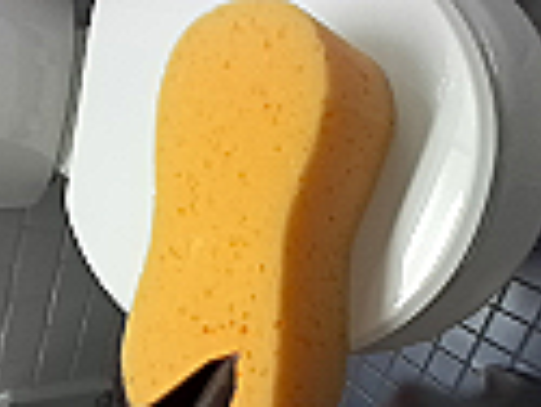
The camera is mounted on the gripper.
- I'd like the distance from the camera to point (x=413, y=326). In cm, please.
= 21.6
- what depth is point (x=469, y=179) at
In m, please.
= 0.167
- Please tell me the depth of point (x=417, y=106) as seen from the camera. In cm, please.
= 18.5
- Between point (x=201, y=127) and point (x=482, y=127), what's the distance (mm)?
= 133
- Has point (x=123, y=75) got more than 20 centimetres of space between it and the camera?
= yep
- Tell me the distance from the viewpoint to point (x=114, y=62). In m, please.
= 0.443
